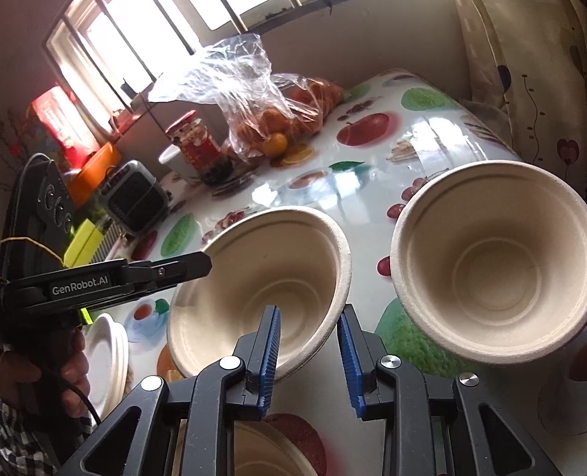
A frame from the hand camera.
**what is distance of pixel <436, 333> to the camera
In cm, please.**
10.0 cm

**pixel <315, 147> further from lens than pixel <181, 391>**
yes

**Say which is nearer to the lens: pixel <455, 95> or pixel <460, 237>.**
pixel <460, 237>

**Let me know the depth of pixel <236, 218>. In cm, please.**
34.0 cm

